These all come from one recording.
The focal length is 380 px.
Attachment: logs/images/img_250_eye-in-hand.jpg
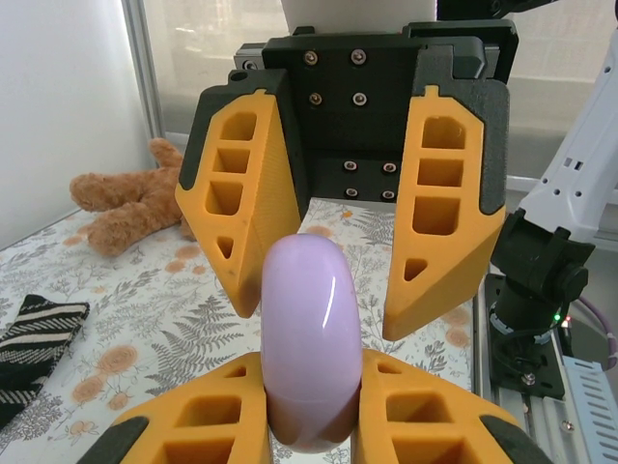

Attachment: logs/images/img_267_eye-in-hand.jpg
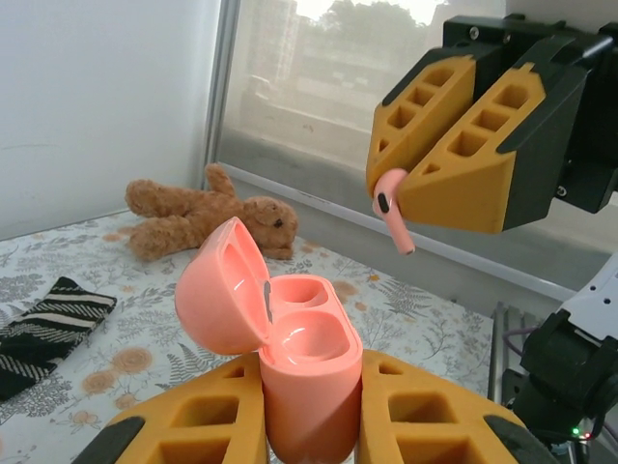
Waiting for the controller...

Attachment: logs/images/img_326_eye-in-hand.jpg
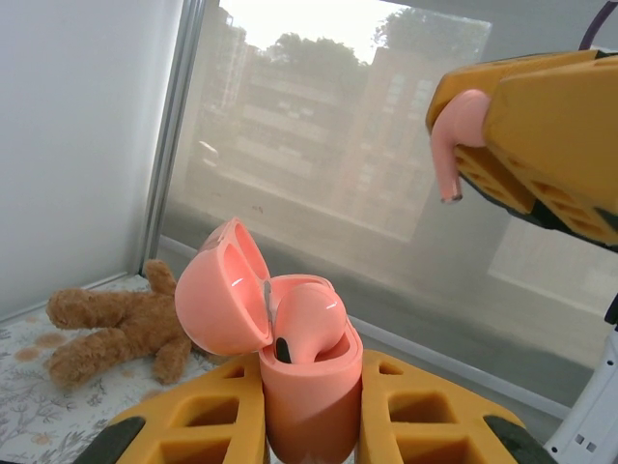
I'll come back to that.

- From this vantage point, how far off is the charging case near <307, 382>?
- 6.7 centimetres
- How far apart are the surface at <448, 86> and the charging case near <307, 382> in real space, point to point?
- 9.0 centimetres
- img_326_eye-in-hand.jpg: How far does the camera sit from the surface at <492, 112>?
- 9.4 centimetres
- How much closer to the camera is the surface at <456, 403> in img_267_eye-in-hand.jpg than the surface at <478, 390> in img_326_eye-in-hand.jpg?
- 69.2 centimetres
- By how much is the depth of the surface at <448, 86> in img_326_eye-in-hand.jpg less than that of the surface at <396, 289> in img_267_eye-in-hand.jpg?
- 60.3 centimetres
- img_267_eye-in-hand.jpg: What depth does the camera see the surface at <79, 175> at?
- 70.8 centimetres
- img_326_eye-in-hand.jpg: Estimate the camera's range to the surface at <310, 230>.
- 83.1 centimetres
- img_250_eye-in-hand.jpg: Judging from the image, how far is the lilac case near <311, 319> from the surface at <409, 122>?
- 6.2 centimetres
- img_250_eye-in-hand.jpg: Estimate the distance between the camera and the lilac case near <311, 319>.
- 7.0 centimetres
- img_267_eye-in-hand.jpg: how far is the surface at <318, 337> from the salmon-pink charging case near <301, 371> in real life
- 1.3 centimetres
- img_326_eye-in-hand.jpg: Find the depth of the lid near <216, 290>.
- 6.8 centimetres
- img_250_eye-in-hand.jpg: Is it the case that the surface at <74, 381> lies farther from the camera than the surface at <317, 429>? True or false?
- True
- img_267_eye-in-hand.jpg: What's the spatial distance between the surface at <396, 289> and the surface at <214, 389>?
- 67.2 centimetres
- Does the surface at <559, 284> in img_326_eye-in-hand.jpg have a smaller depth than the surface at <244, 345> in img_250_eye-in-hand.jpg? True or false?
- False
